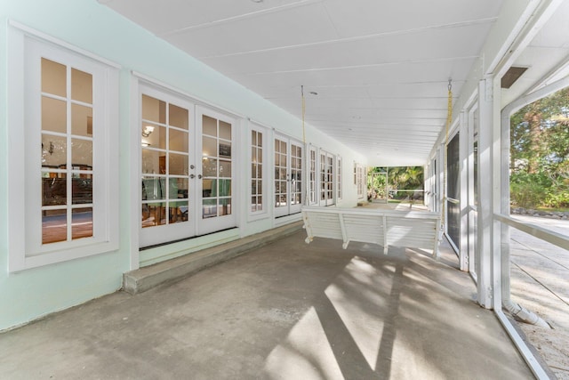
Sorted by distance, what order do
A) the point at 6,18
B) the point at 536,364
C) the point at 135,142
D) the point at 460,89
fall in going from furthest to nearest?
the point at 460,89 → the point at 135,142 → the point at 6,18 → the point at 536,364

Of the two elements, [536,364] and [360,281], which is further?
[360,281]

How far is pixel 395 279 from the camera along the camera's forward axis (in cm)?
289

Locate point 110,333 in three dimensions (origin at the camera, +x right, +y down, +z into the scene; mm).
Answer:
(-1306, 1075, 1833)

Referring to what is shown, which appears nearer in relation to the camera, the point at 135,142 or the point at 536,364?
the point at 536,364

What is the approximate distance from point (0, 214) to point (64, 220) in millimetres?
435

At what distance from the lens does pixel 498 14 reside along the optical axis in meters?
2.06

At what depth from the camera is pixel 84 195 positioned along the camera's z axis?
233cm

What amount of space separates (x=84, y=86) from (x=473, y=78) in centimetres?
414

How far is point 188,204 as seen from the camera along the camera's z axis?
3.40m

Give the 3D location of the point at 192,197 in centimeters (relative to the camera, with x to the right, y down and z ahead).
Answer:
(-130, 10, 344)

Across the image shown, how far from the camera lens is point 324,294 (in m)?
2.51

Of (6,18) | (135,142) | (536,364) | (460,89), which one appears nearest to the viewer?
(536,364)

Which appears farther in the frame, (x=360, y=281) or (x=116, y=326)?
(x=360, y=281)

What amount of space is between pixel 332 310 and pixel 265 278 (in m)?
0.99

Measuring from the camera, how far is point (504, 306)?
2.26 m

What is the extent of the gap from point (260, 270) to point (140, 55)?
9.54 feet

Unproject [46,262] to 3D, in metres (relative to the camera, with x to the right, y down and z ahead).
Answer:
(-1.95, 0.60, 2.00)

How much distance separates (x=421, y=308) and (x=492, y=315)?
0.57 m

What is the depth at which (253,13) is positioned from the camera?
2.31 metres

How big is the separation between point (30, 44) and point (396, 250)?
5.04 meters

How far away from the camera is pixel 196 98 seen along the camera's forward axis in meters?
3.36

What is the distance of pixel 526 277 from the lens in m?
3.02
